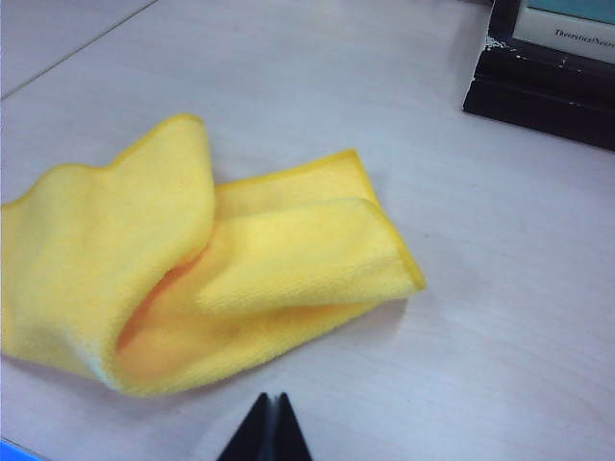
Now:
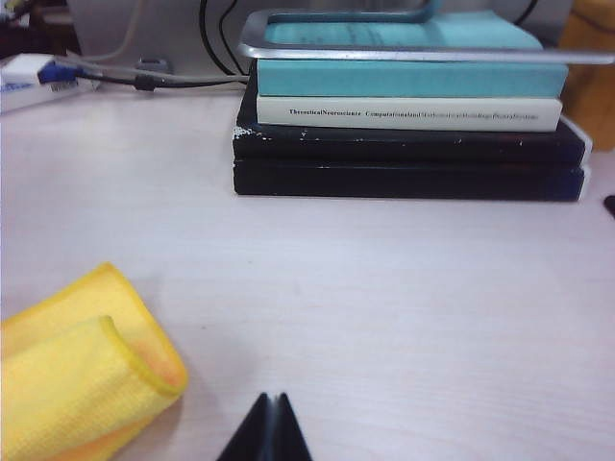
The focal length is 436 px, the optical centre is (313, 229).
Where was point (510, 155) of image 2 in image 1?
out of view
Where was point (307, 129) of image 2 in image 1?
[567, 56]
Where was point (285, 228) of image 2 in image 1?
[513, 159]
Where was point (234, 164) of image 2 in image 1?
[474, 78]
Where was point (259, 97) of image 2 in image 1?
[525, 8]
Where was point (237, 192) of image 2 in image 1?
[465, 109]
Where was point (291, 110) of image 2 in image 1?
[557, 31]
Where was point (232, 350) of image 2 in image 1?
[453, 264]
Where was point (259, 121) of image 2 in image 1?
[514, 35]
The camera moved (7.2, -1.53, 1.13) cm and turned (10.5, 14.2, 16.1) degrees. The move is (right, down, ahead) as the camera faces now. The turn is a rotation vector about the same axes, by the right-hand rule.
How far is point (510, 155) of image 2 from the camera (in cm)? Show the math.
In image 1: out of view, so can't triangulate
Estimated depth ~ 35.9 cm
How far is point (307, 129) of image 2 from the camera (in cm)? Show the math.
In image 1: (567, 56)
Lens distortion: small
Without the rotation = (567, 56) rotated by (-10.5, -14.2, -16.1) degrees = (391, 114)
Shift in x = 391 - 307 = 84 px
Pixels from centre = 391 - 313 = 78 px
Depth = (focal length * move right - pixels from centre * move ahead) / shift = (436 * 7.2 - 78 * 1.13) / 84 = (3139.2 - 88.14) / 84 = 3051.06 / 84 = 36.3 cm
